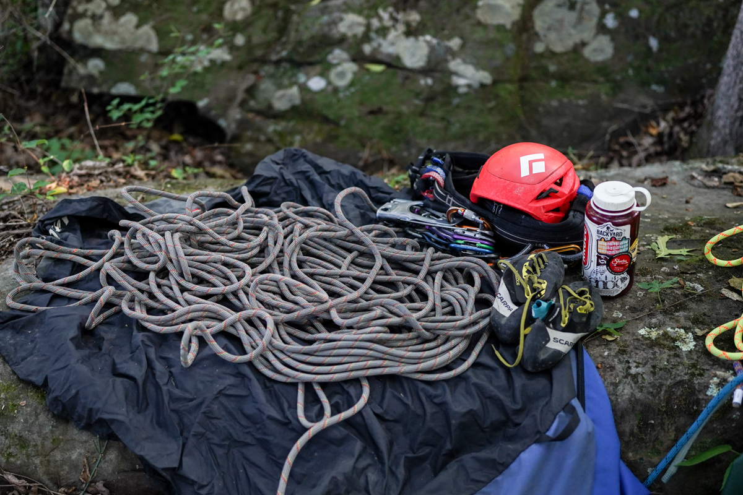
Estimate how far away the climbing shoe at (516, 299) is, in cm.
204.1
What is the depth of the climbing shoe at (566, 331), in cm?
195.4
